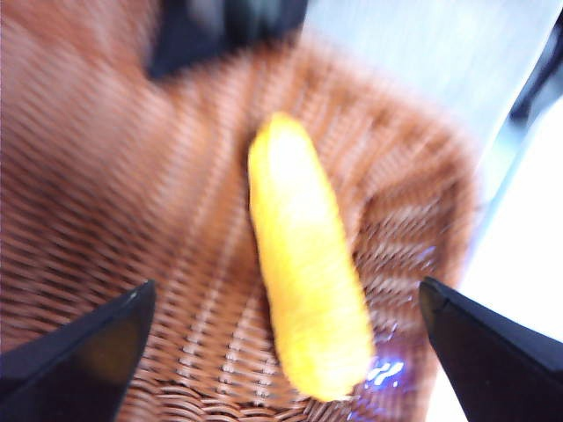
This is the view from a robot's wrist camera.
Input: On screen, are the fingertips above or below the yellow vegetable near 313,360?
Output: In the image, the fingertips are above the yellow vegetable near 313,360.
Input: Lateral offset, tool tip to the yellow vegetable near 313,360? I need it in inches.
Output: Taken left-right from the claw, the yellow vegetable near 313,360 is located 0.5 in to the right.
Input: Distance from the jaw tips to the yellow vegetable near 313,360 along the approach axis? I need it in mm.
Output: Ignoring sideways offset, the yellow vegetable near 313,360 is ahead of the fingertips along the approach axis by 55 mm.
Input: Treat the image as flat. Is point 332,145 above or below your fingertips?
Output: Point 332,145 appears above the fingertips in the image.
